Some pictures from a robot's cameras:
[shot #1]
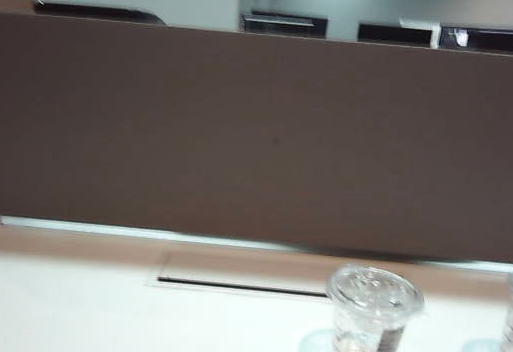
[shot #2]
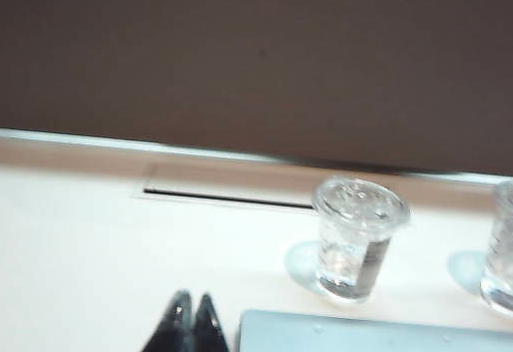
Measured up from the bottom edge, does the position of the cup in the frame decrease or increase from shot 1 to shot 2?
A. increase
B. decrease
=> A.
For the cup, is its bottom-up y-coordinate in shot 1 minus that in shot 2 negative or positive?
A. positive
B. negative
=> B.
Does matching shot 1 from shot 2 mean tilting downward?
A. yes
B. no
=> B.
